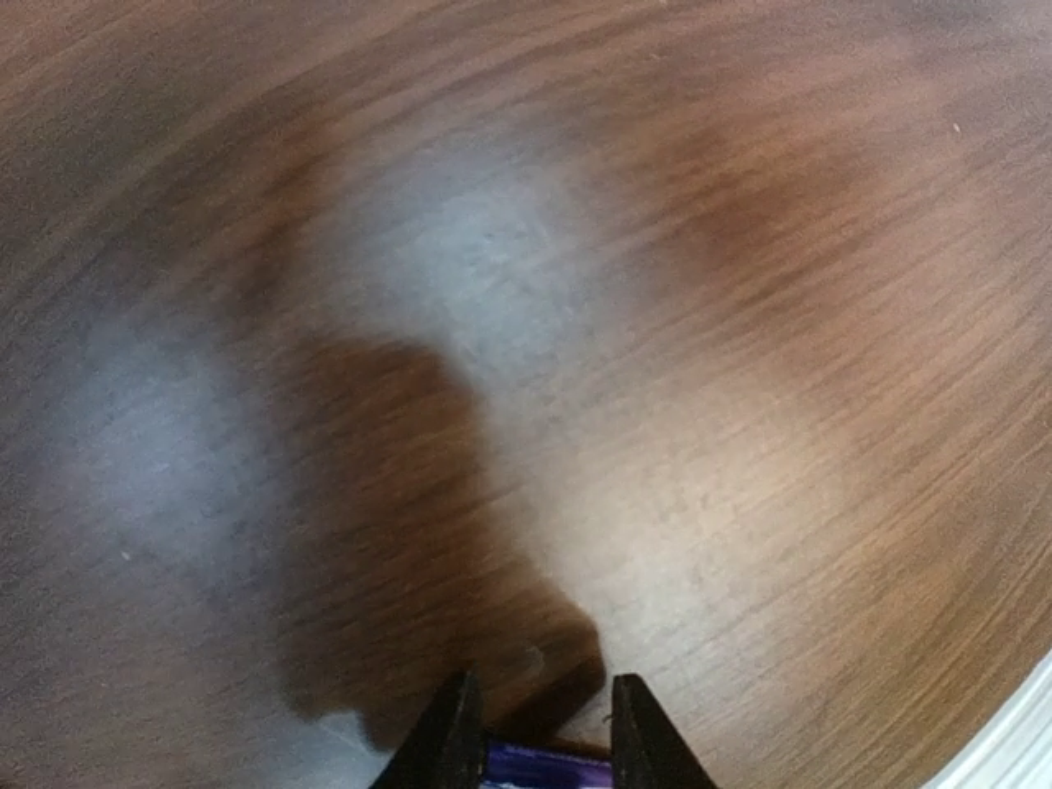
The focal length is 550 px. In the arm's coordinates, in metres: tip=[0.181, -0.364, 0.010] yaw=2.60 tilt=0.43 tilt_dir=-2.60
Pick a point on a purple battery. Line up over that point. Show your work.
Purple battery: pixel (513, 765)
Spot straight below the gripper: (541, 687)
Offset right in the picture ≈ -0.005 m
Offset up in the picture ≈ -0.018 m
Picture right, in the arm's axes = (cos(yaw), sin(yaw)) = (cos(2.60), sin(2.60)) = (-0.857, 0.516)
Picture up, in the arm's axes = (-sin(yaw), cos(yaw)) = (-0.516, -0.857)
Move = offset right × picture right + offset up × picture up = -0.005 × (-0.857, 0.516) + (-0.018) × (-0.516, -0.857) = (0.014, 0.013) m
Target = tip + move = (0.181, -0.364) + (0.014, 0.013) = (0.195, -0.351) m
Distance to move = √(0.014² + 0.013²) = 0.019 m
Lined up already (within 0.02 m)? 0.019 < 0.02, so yes
